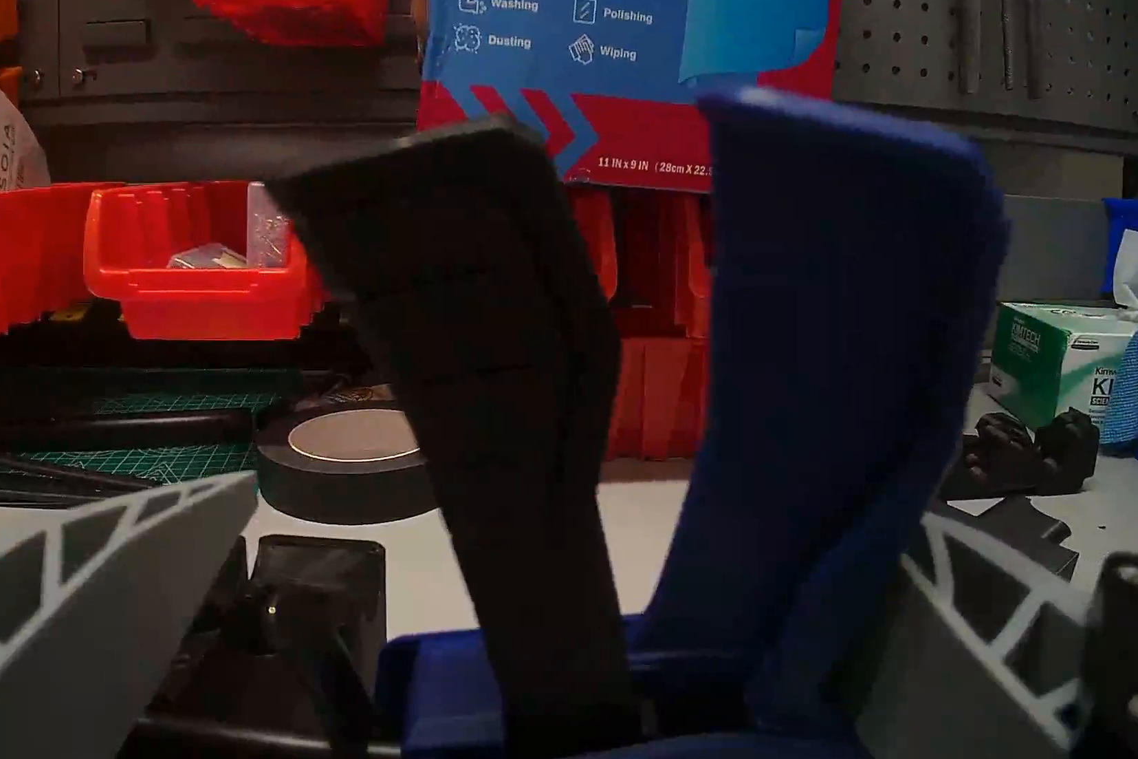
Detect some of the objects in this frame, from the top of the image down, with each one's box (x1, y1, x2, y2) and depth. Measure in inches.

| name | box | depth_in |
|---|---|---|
| red plastic bin | [84, 181, 325, 341] | 12.5 |
| black tape roll | [255, 401, 437, 525] | 12.4 |

